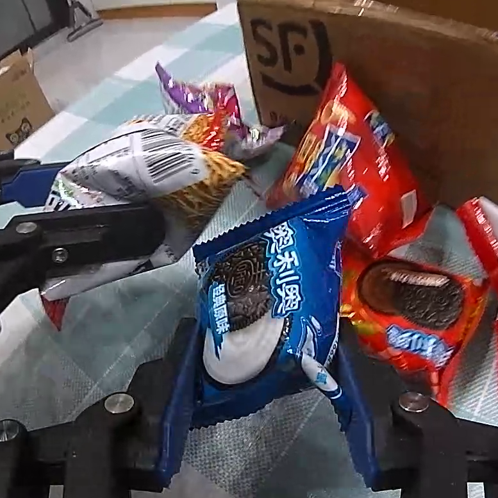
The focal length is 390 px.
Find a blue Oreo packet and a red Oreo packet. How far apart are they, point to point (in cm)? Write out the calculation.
Blue Oreo packet: at (272, 275), depth ≈ 10.9 cm
Red Oreo packet: at (414, 315), depth ≈ 14.2 cm
Difference in the image plane ≈ 5.9 cm
Depth difference = 14.2 - 10.9 = 3.3 cm
Total distance = √(difference in the image plane² + depth difference²) = √(5.9² + 3.3²) = 6.8 cm
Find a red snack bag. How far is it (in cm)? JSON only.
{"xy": [350, 147], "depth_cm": 16.6}
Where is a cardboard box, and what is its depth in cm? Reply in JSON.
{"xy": [8, 107], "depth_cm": 125.9}
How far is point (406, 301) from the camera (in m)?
0.146
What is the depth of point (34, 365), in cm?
18.5
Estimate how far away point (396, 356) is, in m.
0.131
